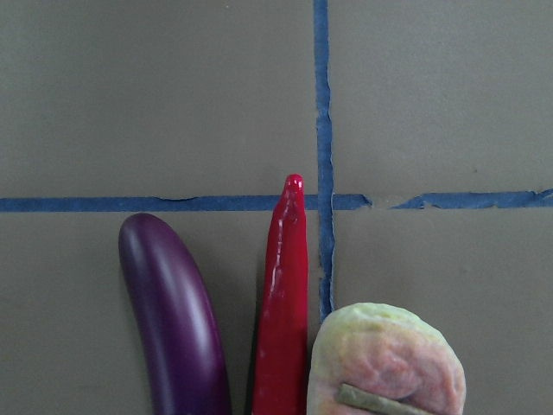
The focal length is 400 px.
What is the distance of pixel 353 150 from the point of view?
26.0 cm

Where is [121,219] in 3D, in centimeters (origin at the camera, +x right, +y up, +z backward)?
(-10.5, -0.9, -26.8)

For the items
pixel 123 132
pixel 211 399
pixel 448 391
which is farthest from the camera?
pixel 123 132

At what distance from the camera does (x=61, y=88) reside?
295mm

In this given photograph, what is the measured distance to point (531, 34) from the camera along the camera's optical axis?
10.37 inches

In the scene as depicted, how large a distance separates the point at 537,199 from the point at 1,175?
14.11 inches

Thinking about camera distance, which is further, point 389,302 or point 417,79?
point 417,79

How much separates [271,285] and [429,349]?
88mm

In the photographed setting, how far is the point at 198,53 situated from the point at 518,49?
21.7 cm

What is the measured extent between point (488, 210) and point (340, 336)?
132mm

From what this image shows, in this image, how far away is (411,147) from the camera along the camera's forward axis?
0.26m

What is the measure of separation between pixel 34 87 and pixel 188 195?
0.15m

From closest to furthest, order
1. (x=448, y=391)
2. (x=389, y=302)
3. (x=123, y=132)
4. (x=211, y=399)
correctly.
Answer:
(x=448, y=391)
(x=211, y=399)
(x=389, y=302)
(x=123, y=132)

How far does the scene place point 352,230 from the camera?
25.0 cm

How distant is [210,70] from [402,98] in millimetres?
134

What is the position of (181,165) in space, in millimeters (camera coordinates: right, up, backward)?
(-66, 28, -272)

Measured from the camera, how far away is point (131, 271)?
0.23 m

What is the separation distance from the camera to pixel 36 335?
0.26m

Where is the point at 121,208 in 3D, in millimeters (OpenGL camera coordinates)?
(-106, -2, -270)

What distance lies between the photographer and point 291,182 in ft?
0.71

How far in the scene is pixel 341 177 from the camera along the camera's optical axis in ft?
0.84

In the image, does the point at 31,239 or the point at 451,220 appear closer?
the point at 451,220
